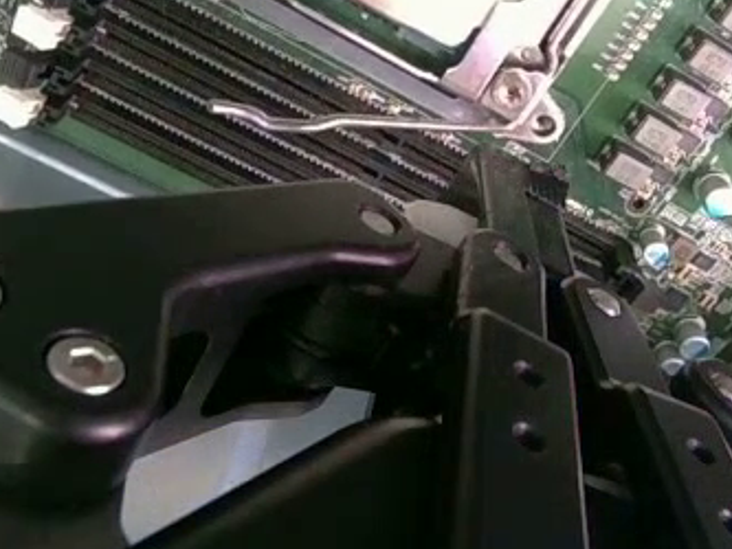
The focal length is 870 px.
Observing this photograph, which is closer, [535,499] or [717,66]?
[535,499]

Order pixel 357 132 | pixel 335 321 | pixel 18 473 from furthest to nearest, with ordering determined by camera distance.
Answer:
pixel 357 132 > pixel 335 321 > pixel 18 473

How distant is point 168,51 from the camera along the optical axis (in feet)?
0.647

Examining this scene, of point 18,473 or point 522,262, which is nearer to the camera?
point 18,473

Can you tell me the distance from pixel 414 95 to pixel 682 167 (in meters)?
0.067

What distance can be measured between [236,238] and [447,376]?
0.027 meters

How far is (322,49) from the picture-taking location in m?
0.195

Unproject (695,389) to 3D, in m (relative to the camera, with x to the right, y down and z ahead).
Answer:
(0.045, 0.016, 0.115)

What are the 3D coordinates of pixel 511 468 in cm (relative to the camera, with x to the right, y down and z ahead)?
(1.3, 1.7, 7.8)

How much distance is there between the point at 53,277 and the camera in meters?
0.080

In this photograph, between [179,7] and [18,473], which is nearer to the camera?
[18,473]

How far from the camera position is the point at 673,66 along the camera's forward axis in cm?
18.9

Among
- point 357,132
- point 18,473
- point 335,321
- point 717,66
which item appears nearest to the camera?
point 18,473

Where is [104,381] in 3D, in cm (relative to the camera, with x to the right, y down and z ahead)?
(-2.1, 0.9, 7.3)

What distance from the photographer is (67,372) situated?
0.072 m

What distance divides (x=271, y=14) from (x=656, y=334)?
12.9cm

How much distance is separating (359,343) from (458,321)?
0.015 m

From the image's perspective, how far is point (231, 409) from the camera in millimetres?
104

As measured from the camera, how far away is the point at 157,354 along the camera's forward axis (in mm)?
78

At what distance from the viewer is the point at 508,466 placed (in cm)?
7.8

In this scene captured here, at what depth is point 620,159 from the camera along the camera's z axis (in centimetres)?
19.6

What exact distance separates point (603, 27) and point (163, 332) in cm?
14.1
